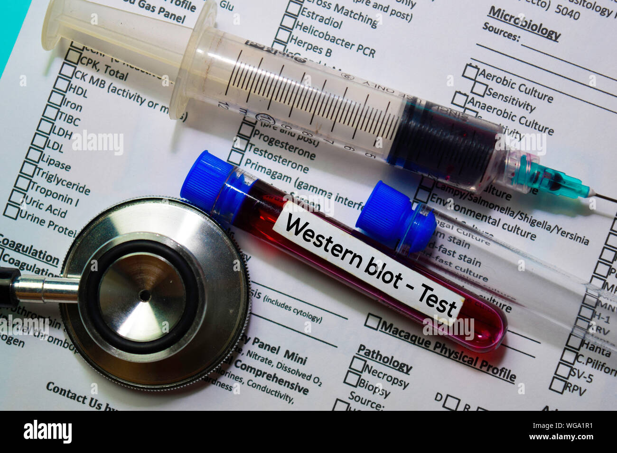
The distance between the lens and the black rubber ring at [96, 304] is 152 mm.
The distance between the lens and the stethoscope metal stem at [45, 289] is 153 mm.
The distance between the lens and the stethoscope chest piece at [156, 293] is 152 mm.
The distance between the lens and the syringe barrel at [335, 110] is 155 mm.
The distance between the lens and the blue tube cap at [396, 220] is 149 mm.
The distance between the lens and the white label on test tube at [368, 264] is 151 mm.
